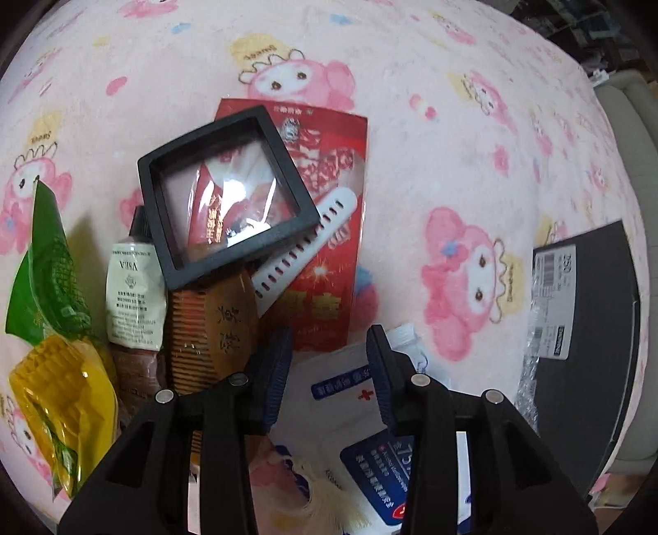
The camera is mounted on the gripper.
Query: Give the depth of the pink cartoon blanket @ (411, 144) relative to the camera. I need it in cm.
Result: 16.2
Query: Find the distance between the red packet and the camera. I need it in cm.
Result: 13.2
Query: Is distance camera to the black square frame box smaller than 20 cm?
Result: Yes.
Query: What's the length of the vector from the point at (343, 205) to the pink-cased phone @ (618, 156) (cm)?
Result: Pink-cased phone not found.
